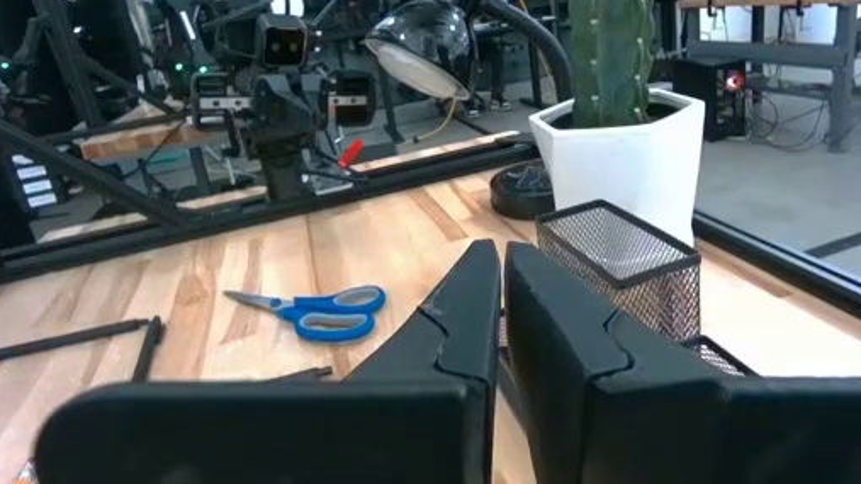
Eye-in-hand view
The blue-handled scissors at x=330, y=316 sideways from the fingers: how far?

left by 11.8 cm

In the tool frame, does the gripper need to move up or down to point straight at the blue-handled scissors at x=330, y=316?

down

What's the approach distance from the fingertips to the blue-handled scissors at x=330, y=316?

approximately 29.8 cm

